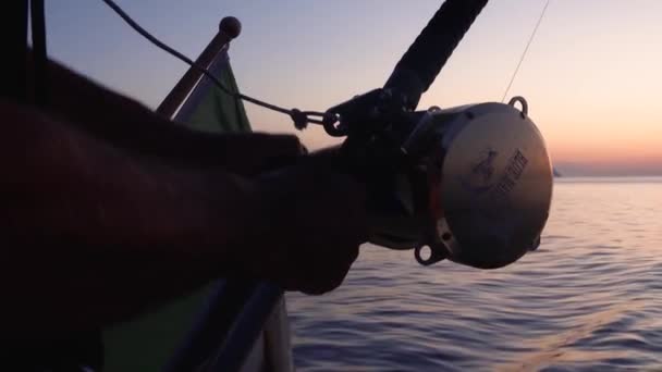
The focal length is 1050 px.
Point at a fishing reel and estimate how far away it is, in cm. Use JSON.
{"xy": [449, 177], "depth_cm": 77.0}
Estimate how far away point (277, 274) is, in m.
0.675
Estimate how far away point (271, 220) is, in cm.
65.9
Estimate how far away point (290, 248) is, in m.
0.671
